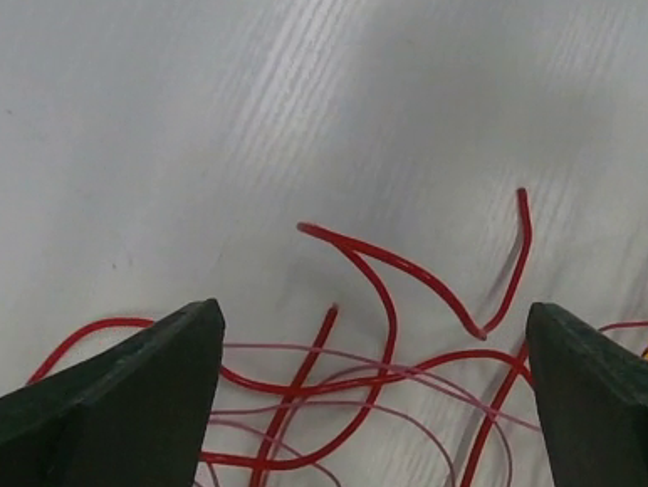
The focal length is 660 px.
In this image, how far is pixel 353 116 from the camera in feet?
0.719

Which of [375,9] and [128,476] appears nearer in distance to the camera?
[128,476]

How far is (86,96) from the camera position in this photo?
212 millimetres

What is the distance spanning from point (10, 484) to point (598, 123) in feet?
0.699

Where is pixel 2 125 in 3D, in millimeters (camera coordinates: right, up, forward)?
(-97, 36, 210)

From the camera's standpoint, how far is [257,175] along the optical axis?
21.6 centimetres

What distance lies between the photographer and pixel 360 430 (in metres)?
0.214

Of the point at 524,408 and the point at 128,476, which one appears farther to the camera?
the point at 524,408

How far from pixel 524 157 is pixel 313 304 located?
0.292 ft

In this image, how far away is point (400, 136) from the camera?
220mm

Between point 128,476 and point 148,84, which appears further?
point 148,84

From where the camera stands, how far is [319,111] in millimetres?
218

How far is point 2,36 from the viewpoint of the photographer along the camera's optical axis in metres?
0.211

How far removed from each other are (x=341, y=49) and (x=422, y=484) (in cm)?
14.7

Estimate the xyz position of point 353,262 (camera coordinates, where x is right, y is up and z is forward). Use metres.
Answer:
(0.010, -0.006, 0.217)

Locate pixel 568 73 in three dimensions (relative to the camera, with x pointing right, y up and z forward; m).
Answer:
(0.087, 0.061, 0.226)

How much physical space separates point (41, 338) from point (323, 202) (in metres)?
0.095

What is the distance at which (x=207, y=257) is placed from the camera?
21.3 cm

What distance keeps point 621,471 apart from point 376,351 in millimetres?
133

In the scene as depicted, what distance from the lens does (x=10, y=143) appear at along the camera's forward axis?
210 millimetres

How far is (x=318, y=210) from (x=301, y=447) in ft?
0.250
